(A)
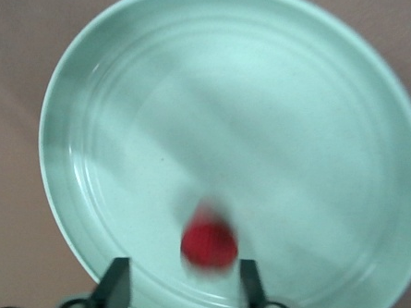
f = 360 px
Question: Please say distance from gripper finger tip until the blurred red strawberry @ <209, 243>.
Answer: roughly 3.7 cm

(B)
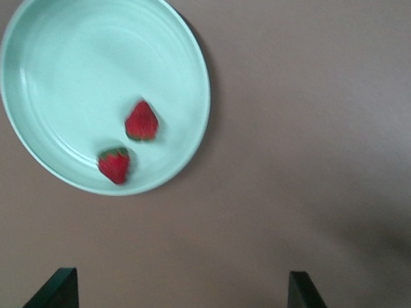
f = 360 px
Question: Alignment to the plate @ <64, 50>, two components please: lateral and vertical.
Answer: 12.5 cm left, then 14.6 cm up

